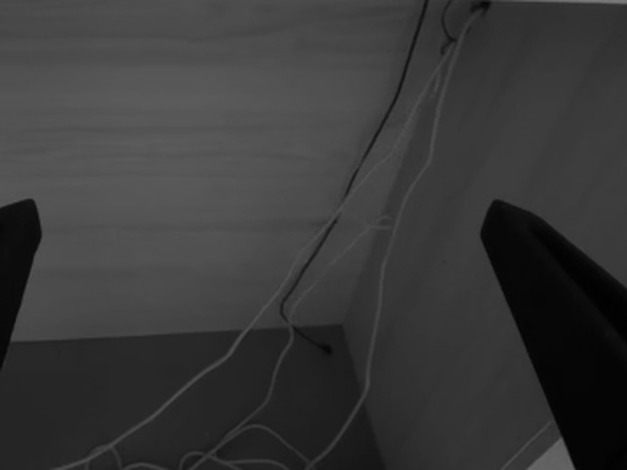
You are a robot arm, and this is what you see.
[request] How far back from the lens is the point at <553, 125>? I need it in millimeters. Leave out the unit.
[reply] 652
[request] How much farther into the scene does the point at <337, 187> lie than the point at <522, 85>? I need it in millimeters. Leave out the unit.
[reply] 267
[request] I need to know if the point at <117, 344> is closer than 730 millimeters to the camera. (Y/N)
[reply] N
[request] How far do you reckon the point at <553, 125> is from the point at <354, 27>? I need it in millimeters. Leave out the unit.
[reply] 274
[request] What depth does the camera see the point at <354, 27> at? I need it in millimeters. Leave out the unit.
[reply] 771
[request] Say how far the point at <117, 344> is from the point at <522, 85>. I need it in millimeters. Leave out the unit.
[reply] 816
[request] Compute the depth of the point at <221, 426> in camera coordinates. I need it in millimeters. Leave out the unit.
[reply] 1032
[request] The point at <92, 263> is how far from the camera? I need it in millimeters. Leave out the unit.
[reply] 953
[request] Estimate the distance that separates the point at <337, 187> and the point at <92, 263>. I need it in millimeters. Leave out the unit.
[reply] 429
